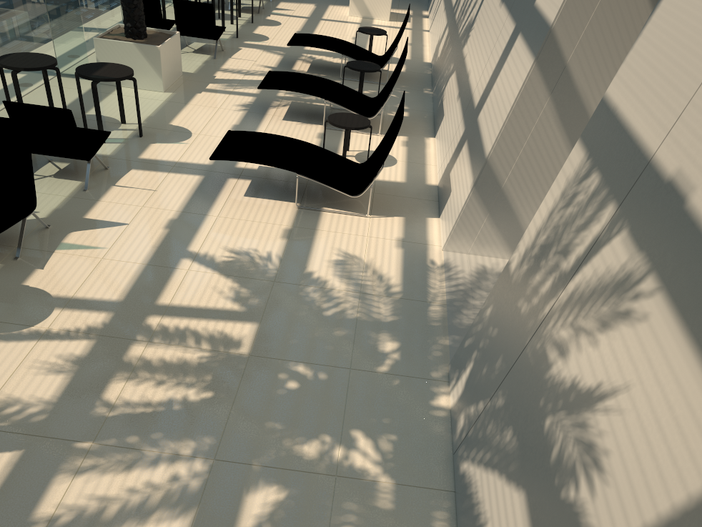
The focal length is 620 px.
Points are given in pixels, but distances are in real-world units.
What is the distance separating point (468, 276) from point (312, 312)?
5.84ft

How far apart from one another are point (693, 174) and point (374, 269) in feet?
12.5

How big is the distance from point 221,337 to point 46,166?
3.87 m

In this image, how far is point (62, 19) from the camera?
33.0 feet

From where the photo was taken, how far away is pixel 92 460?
3.88 m

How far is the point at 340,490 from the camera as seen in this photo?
387 cm

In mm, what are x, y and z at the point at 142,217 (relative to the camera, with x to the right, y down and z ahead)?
(-2196, -467, 6754)

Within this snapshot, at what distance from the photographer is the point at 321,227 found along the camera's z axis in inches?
275

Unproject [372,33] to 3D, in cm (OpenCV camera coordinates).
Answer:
(40, -427, 1280)

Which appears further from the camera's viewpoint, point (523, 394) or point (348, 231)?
point (348, 231)

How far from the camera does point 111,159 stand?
312 inches

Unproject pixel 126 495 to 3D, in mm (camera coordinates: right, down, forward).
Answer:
(-1398, 1420, 3670)

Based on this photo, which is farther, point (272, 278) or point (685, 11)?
point (272, 278)

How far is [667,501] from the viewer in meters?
2.06

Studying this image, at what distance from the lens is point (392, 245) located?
6.80 m

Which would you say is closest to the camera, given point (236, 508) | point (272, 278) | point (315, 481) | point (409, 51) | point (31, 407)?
point (236, 508)

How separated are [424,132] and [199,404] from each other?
6.64 m

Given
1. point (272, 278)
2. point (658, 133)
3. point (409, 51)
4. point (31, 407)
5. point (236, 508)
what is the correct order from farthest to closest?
point (409, 51), point (272, 278), point (31, 407), point (236, 508), point (658, 133)

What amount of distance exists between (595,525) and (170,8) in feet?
49.9

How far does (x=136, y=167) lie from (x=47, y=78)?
83.2 inches

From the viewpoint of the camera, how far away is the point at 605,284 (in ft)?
10.1

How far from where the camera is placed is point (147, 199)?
7122 mm

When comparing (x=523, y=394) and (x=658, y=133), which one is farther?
(x=523, y=394)
